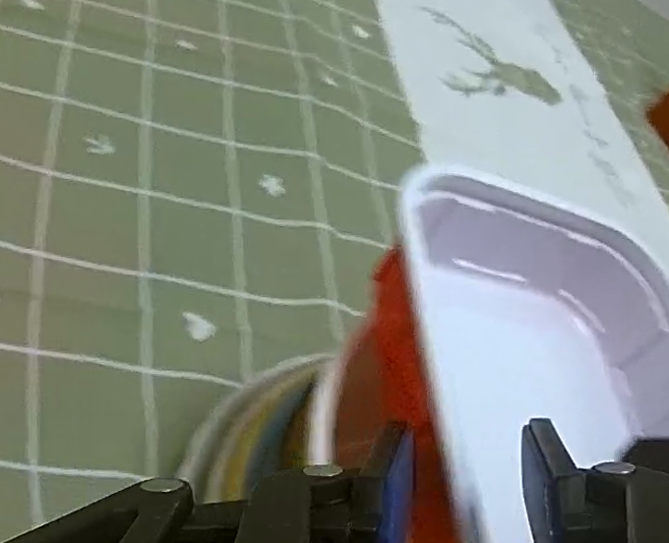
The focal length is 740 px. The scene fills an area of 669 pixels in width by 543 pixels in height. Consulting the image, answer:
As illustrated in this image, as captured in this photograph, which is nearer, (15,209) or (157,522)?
(157,522)

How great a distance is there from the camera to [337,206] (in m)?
0.423

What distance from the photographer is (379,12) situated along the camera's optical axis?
1.967ft

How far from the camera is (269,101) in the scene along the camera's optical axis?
44.7 centimetres

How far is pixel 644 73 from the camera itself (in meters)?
0.892

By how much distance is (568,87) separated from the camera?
28.13 inches

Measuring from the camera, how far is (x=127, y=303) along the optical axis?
31.6cm

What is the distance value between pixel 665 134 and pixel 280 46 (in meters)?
0.525

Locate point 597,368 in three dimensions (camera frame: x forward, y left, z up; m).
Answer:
(0.227, -0.085, -0.032)

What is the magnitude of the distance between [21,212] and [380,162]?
0.239 metres

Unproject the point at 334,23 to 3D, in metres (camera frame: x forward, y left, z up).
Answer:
(0.550, 0.004, 0.192)

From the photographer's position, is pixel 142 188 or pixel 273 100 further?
pixel 273 100

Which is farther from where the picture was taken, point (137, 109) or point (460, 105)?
point (460, 105)

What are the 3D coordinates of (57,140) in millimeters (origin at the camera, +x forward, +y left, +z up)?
(346, 140, 64)

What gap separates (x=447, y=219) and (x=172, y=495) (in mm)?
141

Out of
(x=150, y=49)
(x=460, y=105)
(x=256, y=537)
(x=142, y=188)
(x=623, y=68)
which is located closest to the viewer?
(x=256, y=537)

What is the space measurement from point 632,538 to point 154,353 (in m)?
0.256

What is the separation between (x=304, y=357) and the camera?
346 mm

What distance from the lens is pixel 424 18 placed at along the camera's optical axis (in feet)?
2.090

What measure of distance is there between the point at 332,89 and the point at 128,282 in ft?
0.756

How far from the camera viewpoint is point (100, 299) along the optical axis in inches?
12.19

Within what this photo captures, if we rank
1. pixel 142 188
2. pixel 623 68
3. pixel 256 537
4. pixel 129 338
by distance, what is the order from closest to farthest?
pixel 256 537 → pixel 129 338 → pixel 142 188 → pixel 623 68

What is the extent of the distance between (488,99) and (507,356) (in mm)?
432
